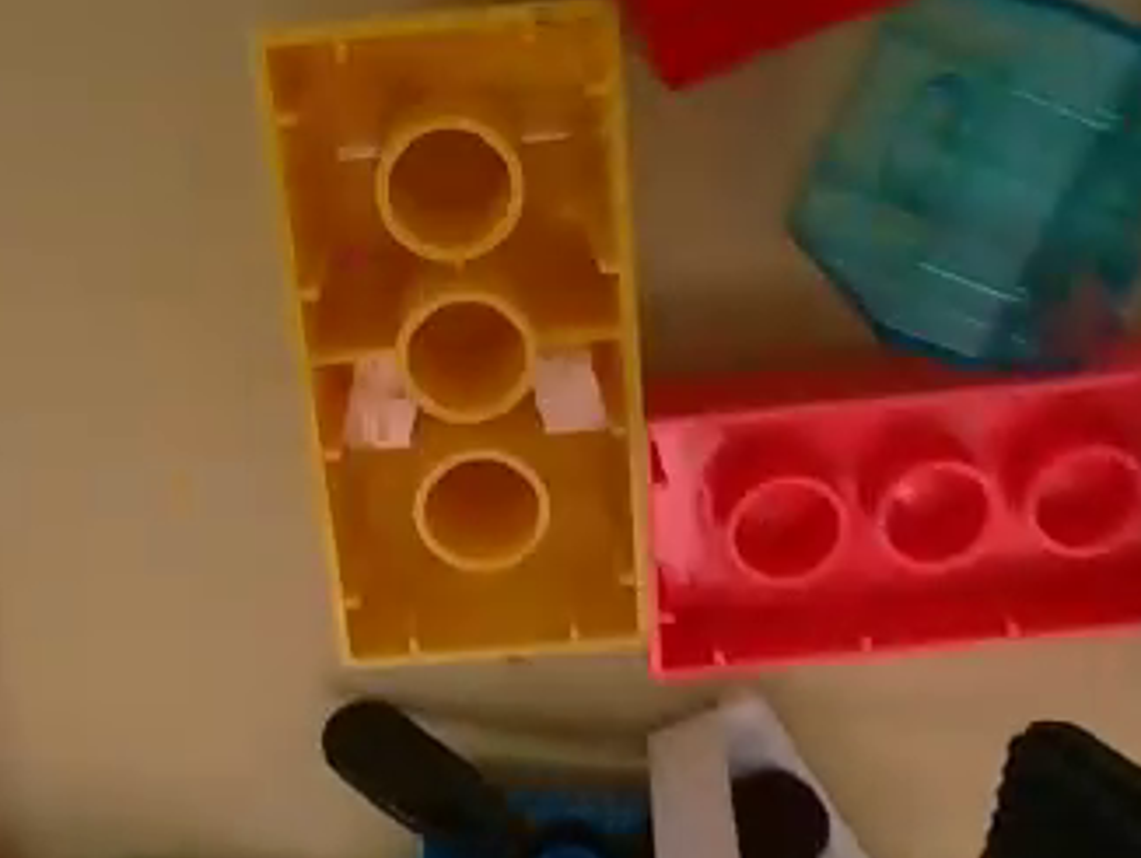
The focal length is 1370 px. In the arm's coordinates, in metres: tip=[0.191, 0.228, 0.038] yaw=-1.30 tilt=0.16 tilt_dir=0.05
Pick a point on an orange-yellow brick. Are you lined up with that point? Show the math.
Orange-yellow brick: pixel (582, 306)
Going straight down, the gripper lands at: (441, 502)
Gap right in the image ~ 0.014 m
Gap up in the image ~ 0.021 m
Image right, in the arm's axes = (cos(yaw), sin(yaw)) = (cos(-1.30), sin(-1.30)) = (0.267, -0.964)
Image up, in the arm's axes = (-sin(yaw), cos(yaw)) = (0.964, 0.267)
Move = gap right * image right + gap up * image up = 0.014 * (0.267, -0.964) + 0.021 * (0.964, 0.267) = (0.024, -0.008) m
New position = tip + move = (0.191, 0.228) + (0.024, -0.008) = (0.215, 0.220) m
Length of the move = sqrt(0.024**2 + (-0.008)**2) = 0.025 m
Lined up (within 0.02 m)? 0.025 >= 0.02, so no
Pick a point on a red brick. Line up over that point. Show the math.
Red brick: pixel (950, 516)
Going straight down, the gripper lands at: (441, 502)
Gap right in the image ~ 0.057 m
Gap up in the image ~ -0.007 m
Image right, in the arm's axes = (cos(yaw), sin(yaw)) = (cos(-1.30), sin(-1.30)) = (0.267, -0.964)
Image up, in the arm's axes = (-sin(yaw), cos(yaw)) = (0.964, 0.267)
Move = gap right * image right + gap up * image up = 0.057 * (0.267, -0.964) + (-0.007) * (0.964, 0.267) = (0.008, -0.057) m
New position = tip + move = (0.191, 0.228) + (0.008, -0.057) = (0.199, 0.171) m
Length of the move = sqrt(0.008**2 + (-0.057)**2) = 0.058 m
Lined up to begin with (within 0.02 m)? 0.058 >= 0.02, so no
